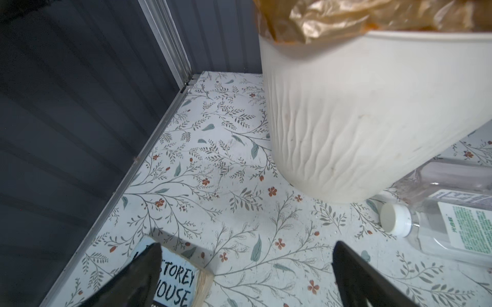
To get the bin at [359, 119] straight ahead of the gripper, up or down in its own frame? Shift up.
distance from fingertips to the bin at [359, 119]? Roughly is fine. 122 mm away.
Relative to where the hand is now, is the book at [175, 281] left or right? Left, as far as I can tell.
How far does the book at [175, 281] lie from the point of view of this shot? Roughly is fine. The depth is 226 mm.
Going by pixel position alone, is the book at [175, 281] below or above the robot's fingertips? The book at [175, 281] appears below the robot's fingertips in the image.
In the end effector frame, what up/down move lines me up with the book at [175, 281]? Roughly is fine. Around 155 mm down, I think.
